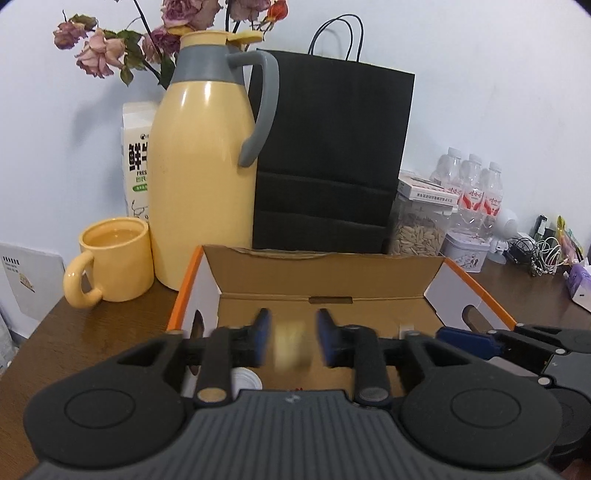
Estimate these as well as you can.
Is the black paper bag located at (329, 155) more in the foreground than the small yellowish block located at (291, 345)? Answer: no
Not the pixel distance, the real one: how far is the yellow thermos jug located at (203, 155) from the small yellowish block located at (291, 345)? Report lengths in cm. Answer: Roughly 21.7 cm in a straight line.
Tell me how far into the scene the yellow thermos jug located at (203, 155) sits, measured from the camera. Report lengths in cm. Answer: It's about 26.4 cm away.
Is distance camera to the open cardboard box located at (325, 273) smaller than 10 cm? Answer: no
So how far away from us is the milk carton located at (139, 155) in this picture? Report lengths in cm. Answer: Approximately 33.3 cm.
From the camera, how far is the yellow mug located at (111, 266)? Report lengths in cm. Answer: Close to 26.6 cm.
